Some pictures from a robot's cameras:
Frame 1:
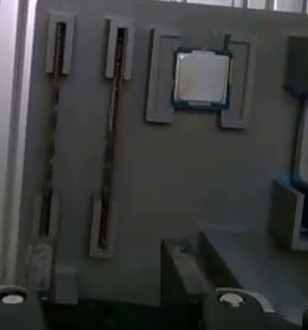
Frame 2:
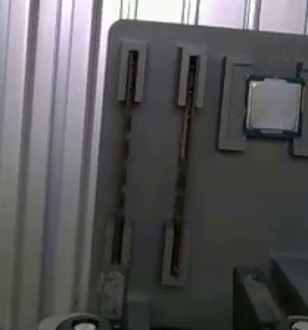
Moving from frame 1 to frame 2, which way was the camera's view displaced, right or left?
Left
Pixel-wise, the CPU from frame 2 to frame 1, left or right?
Left
